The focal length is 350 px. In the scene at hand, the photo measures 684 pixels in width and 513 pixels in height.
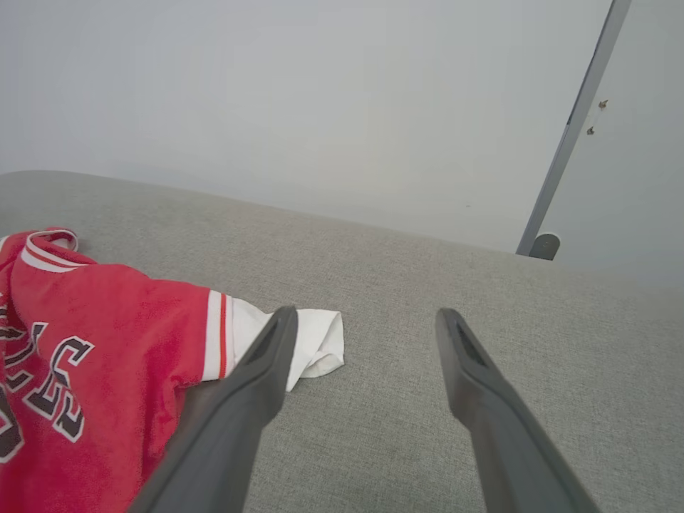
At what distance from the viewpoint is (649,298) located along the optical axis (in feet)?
1.053

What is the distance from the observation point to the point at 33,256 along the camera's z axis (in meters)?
0.293

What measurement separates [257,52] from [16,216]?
1.245ft

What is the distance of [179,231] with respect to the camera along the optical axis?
392mm

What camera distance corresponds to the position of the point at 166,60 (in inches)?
23.58

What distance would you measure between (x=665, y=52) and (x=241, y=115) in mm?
607

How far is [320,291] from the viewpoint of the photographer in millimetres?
308

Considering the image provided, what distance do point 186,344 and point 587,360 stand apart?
290 mm

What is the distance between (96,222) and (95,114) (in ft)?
1.430

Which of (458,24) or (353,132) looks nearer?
(458,24)

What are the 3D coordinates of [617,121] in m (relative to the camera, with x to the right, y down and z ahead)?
(0.394, -0.195, 0.484)

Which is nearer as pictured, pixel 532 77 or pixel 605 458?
pixel 605 458

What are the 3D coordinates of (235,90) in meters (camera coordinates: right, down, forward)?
(-0.168, -0.264, 0.588)

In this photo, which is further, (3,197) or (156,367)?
(3,197)

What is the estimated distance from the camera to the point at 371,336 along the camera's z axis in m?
0.267

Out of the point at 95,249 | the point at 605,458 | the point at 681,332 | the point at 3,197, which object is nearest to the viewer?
the point at 605,458

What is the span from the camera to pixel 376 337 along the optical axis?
0.876ft

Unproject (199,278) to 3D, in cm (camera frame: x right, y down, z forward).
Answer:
(-12.7, 2.0, 32.4)

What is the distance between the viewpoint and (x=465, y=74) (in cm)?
46.5

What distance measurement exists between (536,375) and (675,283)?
0.562 metres

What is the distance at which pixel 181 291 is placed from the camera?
0.859 feet

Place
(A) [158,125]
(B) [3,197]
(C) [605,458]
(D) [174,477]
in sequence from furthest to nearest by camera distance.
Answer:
(A) [158,125] > (B) [3,197] > (C) [605,458] > (D) [174,477]
